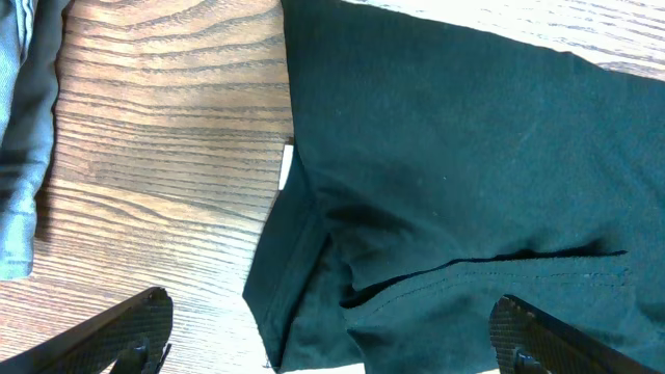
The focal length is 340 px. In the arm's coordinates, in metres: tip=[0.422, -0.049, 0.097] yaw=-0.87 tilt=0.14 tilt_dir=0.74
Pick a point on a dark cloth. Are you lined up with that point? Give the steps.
Dark cloth: pixel (474, 191)
Going straight down, the gripper lands at: (333, 198)
Error right in the picture ≈ 0.073 m
Error up in the picture ≈ 0.008 m
Picture right, in the arm's axes = (cos(yaw), sin(yaw)) = (cos(-0.87), sin(-0.87)) = (0.645, -0.764)
Picture up, in the arm's axes = (-sin(yaw), cos(yaw)) = (0.764, 0.645)
Move = error right * picture right + error up * picture up = 0.073 * (0.645, -0.764) + 0.008 * (0.764, 0.645) = (0.053, -0.051) m
Target = tip + move = (0.422, -0.049) + (0.053, -0.051) = (0.475, -0.100) m
Length of the move = sqrt(0.053^2 + (-0.051)^2) = 0.074 m
Lined up (within 0.02 m)? 0.074 >= 0.02, so no
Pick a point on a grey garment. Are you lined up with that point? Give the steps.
Grey garment: pixel (31, 24)
Going straight down, the gripper lands at: (333, 198)
Error right in the picture ≈ -0.123 m
Error up in the picture ≈ 0.081 m
Picture right, in the arm's axes = (cos(yaw), sin(yaw)) = (cos(-0.87), sin(-0.87)) = (0.645, -0.764)
Picture up, in the arm's axes = (-sin(yaw), cos(yaw)) = (0.764, 0.645)
Move = error right * picture right + error up * picture up = -0.123 * (0.645, -0.764) + 0.081 * (0.764, 0.645) = (-0.017, 0.146) m
Target = tip + move = (0.422, -0.049) + (-0.017, 0.146) = (0.405, 0.097) m
Length of the move = sqrt((-0.017)^2 + 0.146^2) = 0.147 m
Lined up (within 0.02 m)? 0.147 >= 0.02, so no
